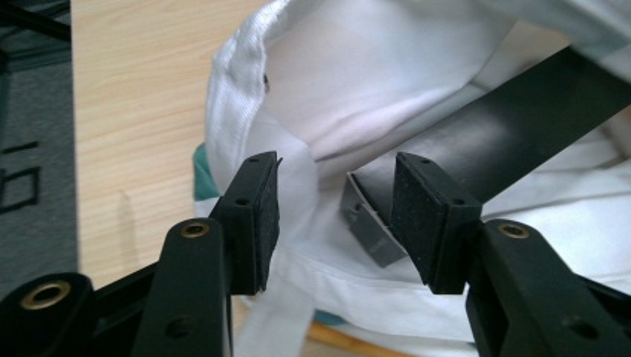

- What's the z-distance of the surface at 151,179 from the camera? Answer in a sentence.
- Looking through the camera, the surface at 151,179 is about 8.8 inches away.
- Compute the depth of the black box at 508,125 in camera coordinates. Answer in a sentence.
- Seen from the camera, the black box at 508,125 lies at a depth of 6.8 inches.
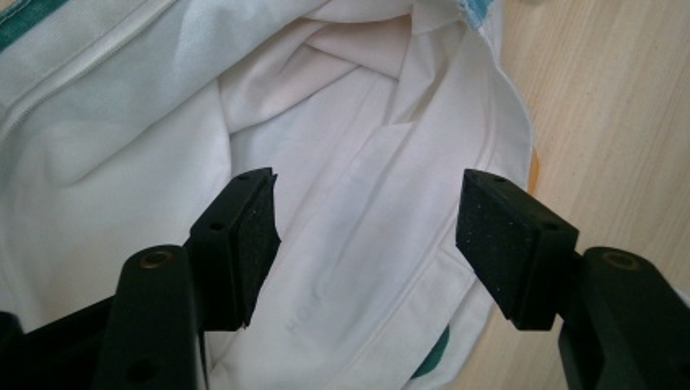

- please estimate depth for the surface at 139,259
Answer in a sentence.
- The distance between the lens and the surface at 139,259 is 2.8 inches.
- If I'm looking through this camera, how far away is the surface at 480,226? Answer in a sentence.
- The camera depth at the surface at 480,226 is 3.8 inches.
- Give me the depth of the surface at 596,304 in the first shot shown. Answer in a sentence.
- The image puts the surface at 596,304 in the first shot shown at a depth of 2.1 inches.
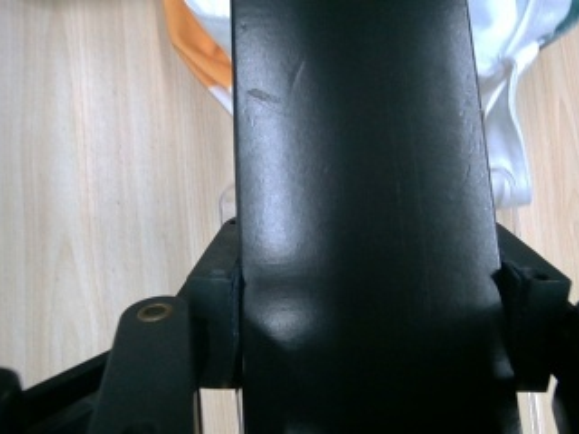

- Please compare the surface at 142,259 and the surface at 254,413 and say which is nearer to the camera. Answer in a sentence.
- Between the surface at 142,259 and the surface at 254,413, the one more in the foreground is the surface at 254,413.
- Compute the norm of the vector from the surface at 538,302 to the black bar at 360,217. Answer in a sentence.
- The segment joining the surface at 538,302 and the black bar at 360,217 has a length of 1.4 inches.
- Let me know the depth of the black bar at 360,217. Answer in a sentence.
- Measured from the camera, the black bar at 360,217 is 3.0 inches away.
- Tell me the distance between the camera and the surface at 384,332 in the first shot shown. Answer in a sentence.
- In camera coordinates, the surface at 384,332 in the first shot shown has a depth of 5.9 inches.
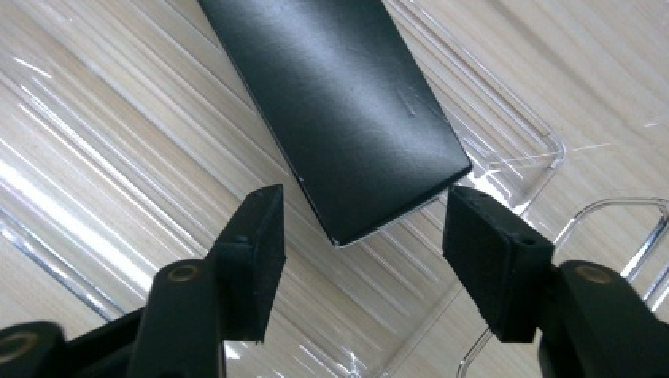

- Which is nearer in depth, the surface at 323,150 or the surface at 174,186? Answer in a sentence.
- Comparing the surface at 323,150 with the surface at 174,186, the nearer to the camera is the surface at 323,150.
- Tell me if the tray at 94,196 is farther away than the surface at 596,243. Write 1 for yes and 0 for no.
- 0
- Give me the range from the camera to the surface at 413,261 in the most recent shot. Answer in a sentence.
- The estimated depth of the surface at 413,261 in the most recent shot from the camera is 6.4 inches.
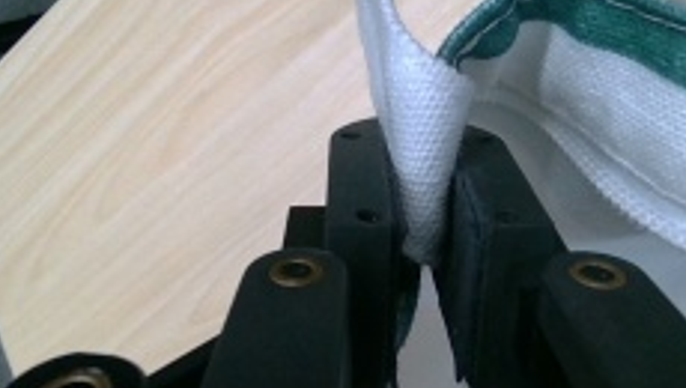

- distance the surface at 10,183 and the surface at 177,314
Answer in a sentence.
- Going straight from the surface at 10,183 to the surface at 177,314 covers 4.8 inches.
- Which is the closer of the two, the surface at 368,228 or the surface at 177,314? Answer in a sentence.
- For the surface at 368,228 versus the surface at 177,314, closer to the camera is the surface at 368,228.
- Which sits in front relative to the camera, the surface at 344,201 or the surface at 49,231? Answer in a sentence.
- Between the surface at 344,201 and the surface at 49,231, the one more in the foreground is the surface at 344,201.
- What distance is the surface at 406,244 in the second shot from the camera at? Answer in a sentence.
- The surface at 406,244 in the second shot lies at roughly 8.2 inches from the camera.
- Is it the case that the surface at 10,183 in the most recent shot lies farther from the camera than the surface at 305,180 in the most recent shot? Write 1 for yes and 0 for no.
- 1
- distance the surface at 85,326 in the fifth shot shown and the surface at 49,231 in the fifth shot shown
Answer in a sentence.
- The surface at 49,231 in the fifth shot shown lies at a distance from the surface at 85,326 in the fifth shot shown of about 2.0 inches.
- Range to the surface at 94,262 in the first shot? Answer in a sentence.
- The distance from the camera to the surface at 94,262 in the first shot is 7.9 inches.
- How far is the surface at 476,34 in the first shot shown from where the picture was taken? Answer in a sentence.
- Looking through the camera, the surface at 476,34 in the first shot shown is about 9.1 inches away.
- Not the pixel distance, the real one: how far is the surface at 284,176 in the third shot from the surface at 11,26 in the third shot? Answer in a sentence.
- The 3D distance between the surface at 284,176 in the third shot and the surface at 11,26 in the third shot comes to 10.5 inches.
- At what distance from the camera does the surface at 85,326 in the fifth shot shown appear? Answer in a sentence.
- The distance between the camera and the surface at 85,326 in the fifth shot shown comes out to 11.7 inches.
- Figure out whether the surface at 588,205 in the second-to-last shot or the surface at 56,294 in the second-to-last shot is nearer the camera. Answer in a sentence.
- Between the surface at 56,294 in the second-to-last shot and the surface at 588,205 in the second-to-last shot, the one that comes first in depth is the surface at 56,294 in the second-to-last shot.
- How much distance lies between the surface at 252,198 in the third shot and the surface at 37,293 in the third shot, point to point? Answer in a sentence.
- Measured in 3D, the distance from the surface at 252,198 in the third shot to the surface at 37,293 in the third shot is 8.9 inches.
